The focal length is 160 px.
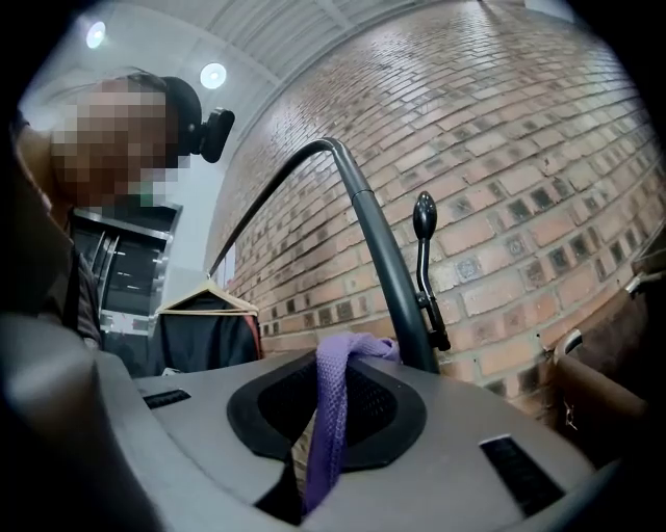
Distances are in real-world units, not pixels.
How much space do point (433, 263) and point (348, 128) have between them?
0.653m

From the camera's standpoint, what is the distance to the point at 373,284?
368 mm

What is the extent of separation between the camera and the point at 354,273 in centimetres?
40.6

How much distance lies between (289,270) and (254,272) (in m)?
0.309

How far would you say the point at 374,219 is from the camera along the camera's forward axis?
0.137 metres

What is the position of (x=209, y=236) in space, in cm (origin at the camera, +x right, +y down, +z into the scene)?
(-193.2, -46.1, 206.8)

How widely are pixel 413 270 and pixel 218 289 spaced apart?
772 mm

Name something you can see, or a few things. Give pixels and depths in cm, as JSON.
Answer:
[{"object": "knobbed hook", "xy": [425, 220], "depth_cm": 10.8}]

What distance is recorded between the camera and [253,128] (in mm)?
2422

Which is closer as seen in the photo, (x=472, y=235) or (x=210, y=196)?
(x=472, y=235)

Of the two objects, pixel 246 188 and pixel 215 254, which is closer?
pixel 246 188

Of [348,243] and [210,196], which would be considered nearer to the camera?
[348,243]

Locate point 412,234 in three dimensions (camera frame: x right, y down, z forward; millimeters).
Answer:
(179, -71, 330)

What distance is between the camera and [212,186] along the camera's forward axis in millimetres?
2490

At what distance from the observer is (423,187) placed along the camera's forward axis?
32.9cm

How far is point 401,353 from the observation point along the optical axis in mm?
106

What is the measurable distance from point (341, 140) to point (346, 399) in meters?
0.765

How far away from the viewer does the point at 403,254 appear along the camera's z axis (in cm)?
33.7
